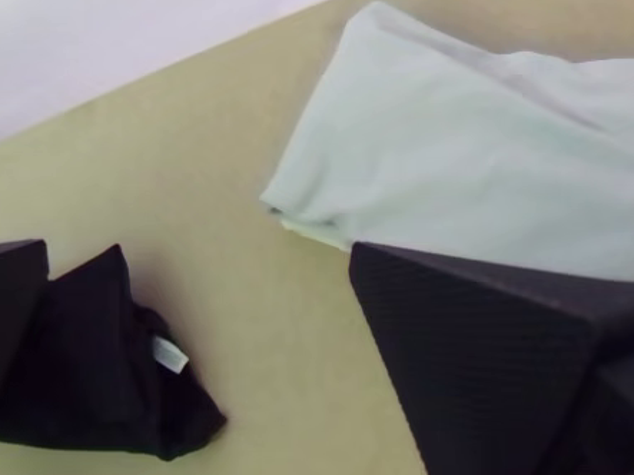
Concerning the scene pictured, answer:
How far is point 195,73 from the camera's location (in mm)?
462

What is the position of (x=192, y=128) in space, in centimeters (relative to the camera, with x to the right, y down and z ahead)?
(-11.7, -10.3, 44.5)

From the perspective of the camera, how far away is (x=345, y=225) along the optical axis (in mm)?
314

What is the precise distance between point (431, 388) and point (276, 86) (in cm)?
38.4

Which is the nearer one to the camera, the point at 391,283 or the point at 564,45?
the point at 391,283

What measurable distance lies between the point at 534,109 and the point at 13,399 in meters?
0.491

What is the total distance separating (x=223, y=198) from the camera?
1.361 ft

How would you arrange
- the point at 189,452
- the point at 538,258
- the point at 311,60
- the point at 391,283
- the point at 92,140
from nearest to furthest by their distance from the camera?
1. the point at 391,283
2. the point at 538,258
3. the point at 189,452
4. the point at 311,60
5. the point at 92,140

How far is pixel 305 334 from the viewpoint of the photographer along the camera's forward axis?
36.5 cm

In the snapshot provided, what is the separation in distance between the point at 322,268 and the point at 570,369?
0.321 metres

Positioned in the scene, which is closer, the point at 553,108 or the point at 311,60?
the point at 553,108

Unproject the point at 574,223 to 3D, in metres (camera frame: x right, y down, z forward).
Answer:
(0.141, 0.000, 0.243)

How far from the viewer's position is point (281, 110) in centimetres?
42.1

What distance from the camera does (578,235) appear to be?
0.242 meters

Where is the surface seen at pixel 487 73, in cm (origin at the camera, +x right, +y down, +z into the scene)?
(11.2, -9.6, 28.8)

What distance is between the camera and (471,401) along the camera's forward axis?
0.075m

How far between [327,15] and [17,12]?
1.268 feet

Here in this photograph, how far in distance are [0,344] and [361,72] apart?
11.22 inches

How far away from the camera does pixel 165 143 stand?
1.479 ft

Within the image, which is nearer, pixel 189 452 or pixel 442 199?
pixel 442 199

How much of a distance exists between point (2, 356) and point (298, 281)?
303mm

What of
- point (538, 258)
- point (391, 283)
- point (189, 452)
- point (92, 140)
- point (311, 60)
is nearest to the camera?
point (391, 283)

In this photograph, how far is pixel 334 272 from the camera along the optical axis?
1.217 ft
